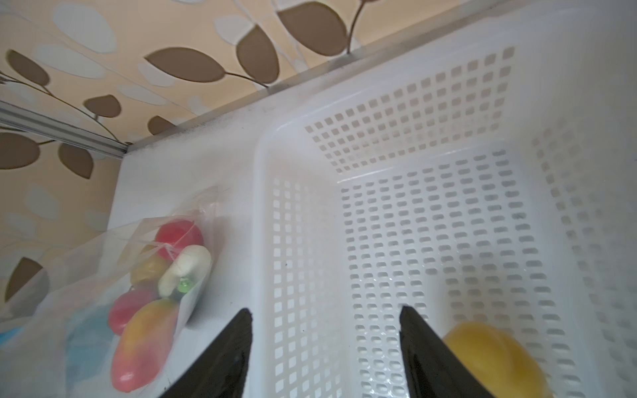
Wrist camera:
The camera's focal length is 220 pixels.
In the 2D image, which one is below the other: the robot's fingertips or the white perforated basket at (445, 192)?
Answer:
The robot's fingertips.
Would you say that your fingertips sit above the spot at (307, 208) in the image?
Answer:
Nope.
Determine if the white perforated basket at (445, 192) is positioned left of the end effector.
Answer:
Nope.
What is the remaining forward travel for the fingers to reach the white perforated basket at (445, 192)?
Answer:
13.9 centimeters.
